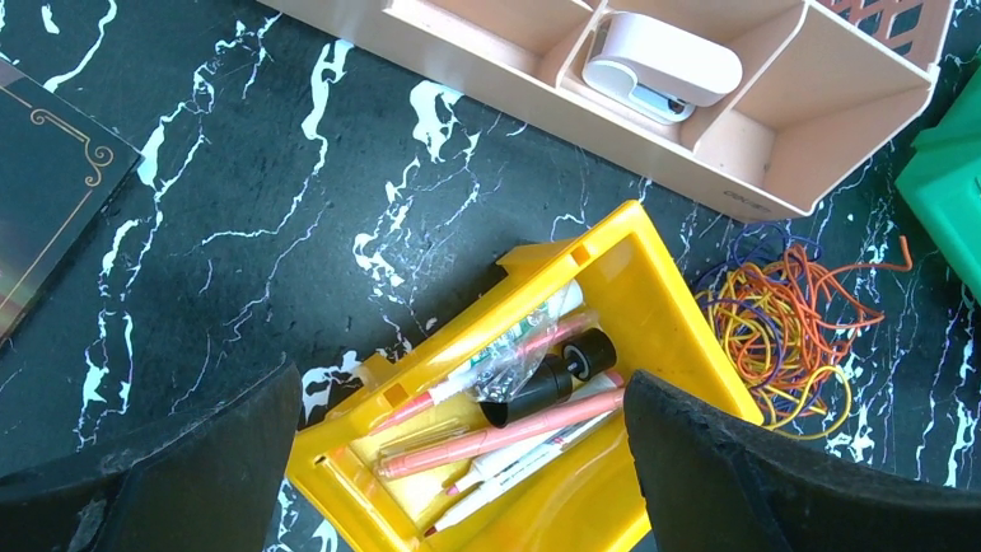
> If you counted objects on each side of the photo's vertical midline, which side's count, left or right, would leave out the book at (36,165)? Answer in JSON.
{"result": "right"}
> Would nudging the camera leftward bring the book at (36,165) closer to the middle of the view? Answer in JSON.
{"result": "yes"}
